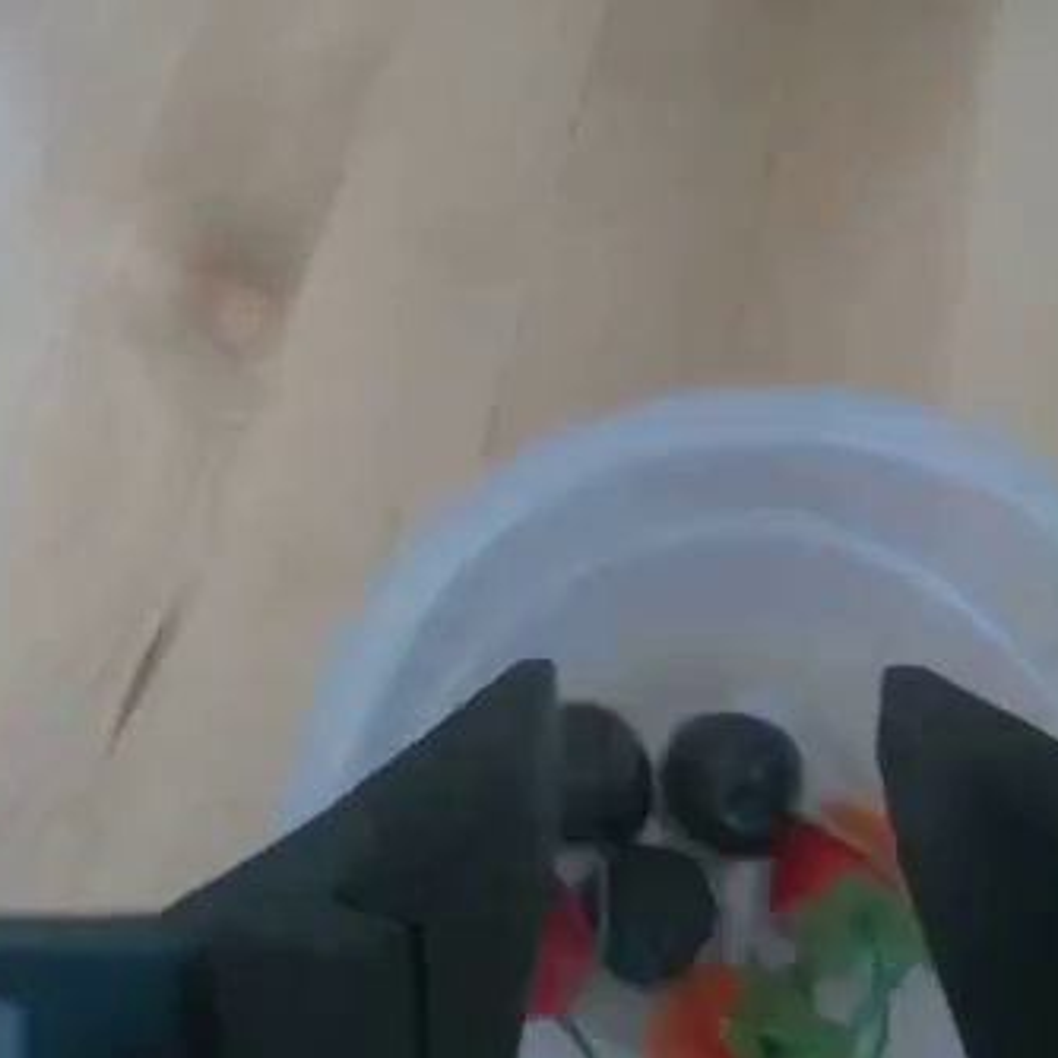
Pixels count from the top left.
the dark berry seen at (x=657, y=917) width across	1.7 cm.
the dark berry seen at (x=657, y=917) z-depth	15.1 cm.
